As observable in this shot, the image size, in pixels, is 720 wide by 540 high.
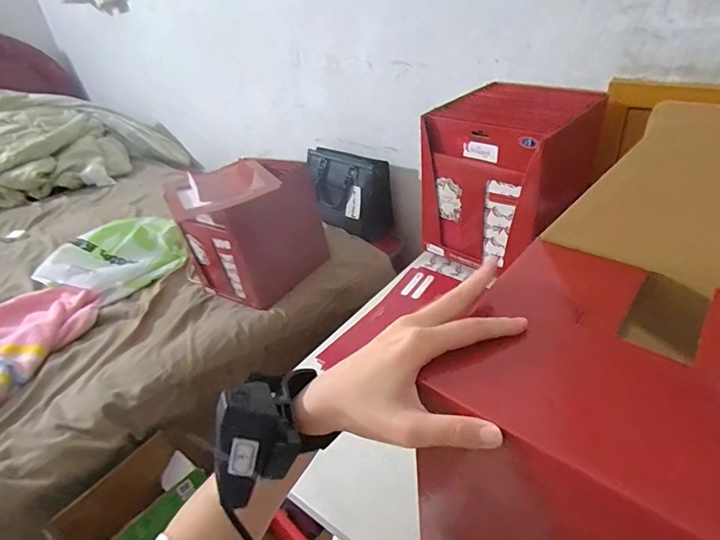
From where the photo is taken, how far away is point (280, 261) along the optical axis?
0.97m

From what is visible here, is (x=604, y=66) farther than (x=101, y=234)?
No

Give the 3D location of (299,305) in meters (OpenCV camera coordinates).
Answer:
(-0.128, 0.077, 0.944)

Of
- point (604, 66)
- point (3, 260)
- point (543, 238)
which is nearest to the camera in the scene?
point (543, 238)

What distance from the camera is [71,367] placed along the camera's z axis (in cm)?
85.2

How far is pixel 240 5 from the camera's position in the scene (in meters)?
1.25

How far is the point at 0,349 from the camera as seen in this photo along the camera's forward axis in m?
0.86

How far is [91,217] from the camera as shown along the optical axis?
1436 mm

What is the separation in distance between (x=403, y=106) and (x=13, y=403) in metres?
0.98

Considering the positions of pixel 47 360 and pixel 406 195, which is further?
pixel 406 195

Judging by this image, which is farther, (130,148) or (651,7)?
(130,148)

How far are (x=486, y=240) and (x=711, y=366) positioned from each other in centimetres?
43.0

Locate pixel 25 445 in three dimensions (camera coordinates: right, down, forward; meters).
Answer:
(-0.512, 0.270, 0.698)

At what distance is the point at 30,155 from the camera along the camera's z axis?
1.53 m

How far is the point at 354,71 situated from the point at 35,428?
97.3cm

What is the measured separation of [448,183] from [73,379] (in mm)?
748

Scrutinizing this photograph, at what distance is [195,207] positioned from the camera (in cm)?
81.3

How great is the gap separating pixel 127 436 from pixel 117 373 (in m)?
0.12

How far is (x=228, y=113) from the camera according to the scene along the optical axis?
5.347 ft

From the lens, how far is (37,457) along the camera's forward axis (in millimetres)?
669

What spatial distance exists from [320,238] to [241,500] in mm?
798

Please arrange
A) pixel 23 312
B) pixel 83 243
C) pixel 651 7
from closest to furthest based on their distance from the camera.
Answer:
pixel 651 7 < pixel 23 312 < pixel 83 243

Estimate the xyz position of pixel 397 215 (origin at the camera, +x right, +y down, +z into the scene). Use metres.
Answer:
(0.109, -0.151, 1.212)
